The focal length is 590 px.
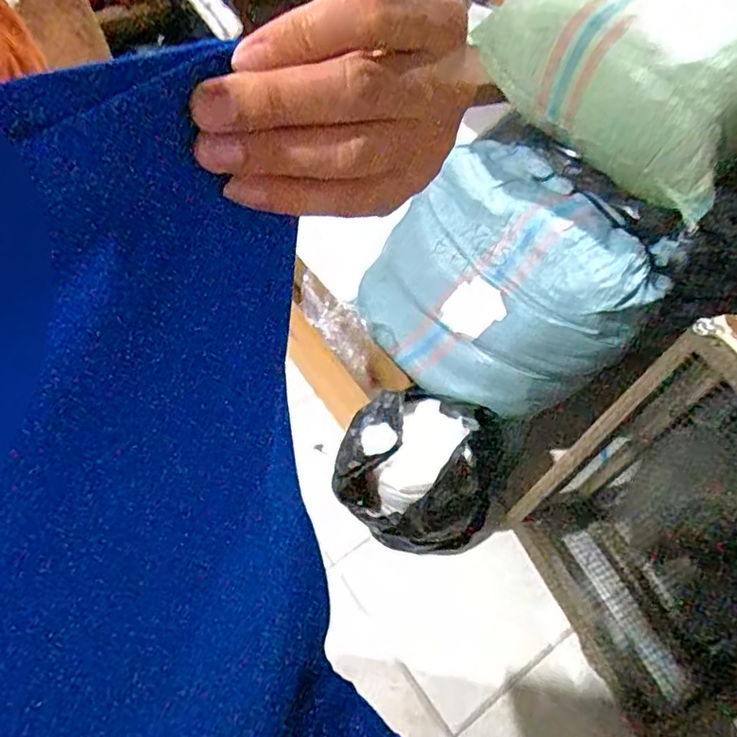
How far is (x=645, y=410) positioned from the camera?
116.3 centimetres

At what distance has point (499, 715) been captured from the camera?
113.1cm

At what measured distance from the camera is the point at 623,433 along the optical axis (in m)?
1.205

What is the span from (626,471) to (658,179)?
0.574m

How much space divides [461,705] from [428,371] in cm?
67.7

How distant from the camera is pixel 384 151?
0.208 metres

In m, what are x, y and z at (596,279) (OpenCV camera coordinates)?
(0.391, -0.153, 1.009)

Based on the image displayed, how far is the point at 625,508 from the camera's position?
1.217 metres

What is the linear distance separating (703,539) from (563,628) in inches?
12.66

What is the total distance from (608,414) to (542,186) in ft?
1.536

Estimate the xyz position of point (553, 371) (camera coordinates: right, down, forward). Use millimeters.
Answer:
(361, 6, 1149)

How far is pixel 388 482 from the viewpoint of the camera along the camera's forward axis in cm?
117.4

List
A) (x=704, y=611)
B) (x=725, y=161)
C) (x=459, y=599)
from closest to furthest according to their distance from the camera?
(x=725, y=161) < (x=704, y=611) < (x=459, y=599)

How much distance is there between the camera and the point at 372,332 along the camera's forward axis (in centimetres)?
140.4

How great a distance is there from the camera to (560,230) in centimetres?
105.4

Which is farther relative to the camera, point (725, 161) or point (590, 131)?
point (590, 131)

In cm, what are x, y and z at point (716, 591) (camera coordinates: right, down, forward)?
(66.1, 42.4, 111.7)

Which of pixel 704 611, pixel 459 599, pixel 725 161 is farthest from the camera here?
pixel 459 599

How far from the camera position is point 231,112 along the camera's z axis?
192 mm

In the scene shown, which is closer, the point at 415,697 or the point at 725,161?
the point at 725,161

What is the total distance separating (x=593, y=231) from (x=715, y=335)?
312mm

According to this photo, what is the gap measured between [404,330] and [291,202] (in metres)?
1.138
